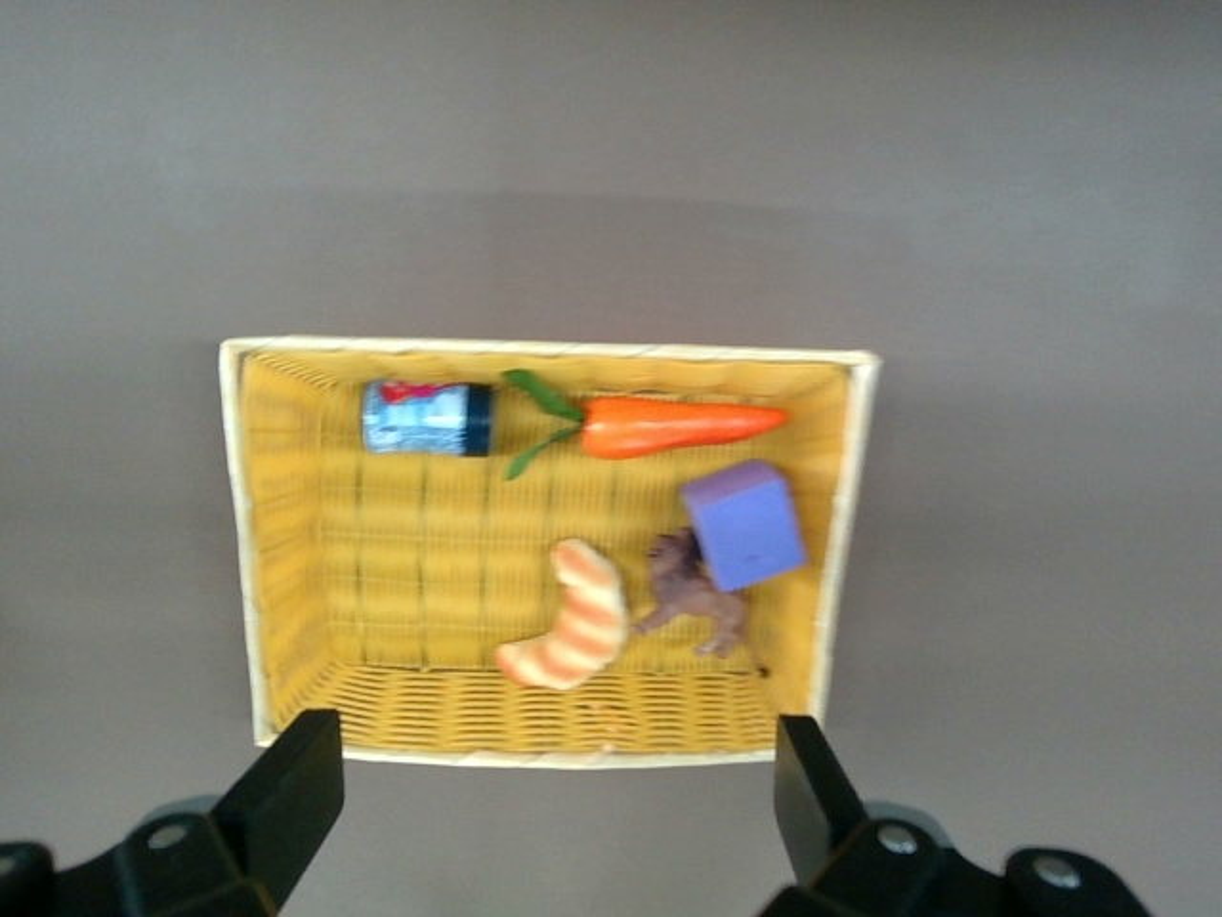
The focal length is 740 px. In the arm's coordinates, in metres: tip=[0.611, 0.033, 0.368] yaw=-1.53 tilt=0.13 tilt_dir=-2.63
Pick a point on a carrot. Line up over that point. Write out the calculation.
Carrot: pixel (617, 425)
Going straight down, the gripper lands at: (564, 436)
Offset right in the picture ≈ 0.035 m
Offset up in the picture ≈ 0.009 m
Picture right, in the arm's axes = (cos(yaw), sin(yaw)) = (cos(-1.53), sin(-1.53)) = (0.041, -0.999)
Picture up, in the arm's axes = (-sin(yaw), cos(yaw)) = (0.999, 0.041)
Move = offset right × picture right + offset up × picture up = 0.035 × (0.041, -0.999) + 0.009 × (0.999, 0.041) = (0.010, -0.035) m
Goal = tip + move = (0.611, 0.033) + (0.010, -0.035) = (0.621, -0.002) m
Distance to move = √(0.010² + (-0.035)²) = 0.036 m
Lined up before the move (within 0.02 m)? 0.036 ≥ 0.02, so no
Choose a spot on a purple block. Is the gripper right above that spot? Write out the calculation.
Purple block: pixel (739, 507)
Going straight down, the gripper lands at: (564, 436)
Offset right in the picture ≈ 0.111 m
Offset up in the picture ≈ -0.044 m
Picture right, in the arm's axes = (cos(yaw), sin(yaw)) = (cos(-1.53), sin(-1.53)) = (0.041, -0.999)
Picture up, in the arm's axes = (-sin(yaw), cos(yaw)) = (0.999, 0.041)
Move = offset right × picture right + offset up × picture up = 0.111 × (0.041, -0.999) + (-0.044) × (0.999, 0.041) = (-0.039, -0.113) m
Goal = tip + move = (0.611, 0.033) + (-0.039, -0.113) = (0.572, -0.080) m
Distance to move = √((-0.039)² + (-0.113)²) = 0.120 m
Lined up (within 0.02 m)? 0.120 ≥ 0.02, so no
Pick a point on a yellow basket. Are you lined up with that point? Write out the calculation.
Yellow basket: pixel (392, 568)
Going straight down, the gripper lands at: (564, 436)
Offset right in the picture ≈ -0.126 m
Offset up in the picture ≈ -0.100 m
Picture right, in the arm's axes = (cos(yaw), sin(yaw)) = (cos(-1.53), sin(-1.53)) = (0.041, -0.999)
Picture up, in the arm's axes = (-sin(yaw), cos(yaw)) = (0.999, 0.041)
Move = offset right × picture right + offset up × picture up = -0.126 × (0.041, -0.999) + (-0.100) × (0.999, 0.041) = (-0.105, 0.122) m
Goal = tip + move = (0.611, 0.033) + (-0.105, 0.122) = (0.506, 0.155) m
Distance to move = √((-0.105)² + 0.122²) = 0.161 m
Lined up (within 0.02 m)? 0.161 ≥ 0.02, so no
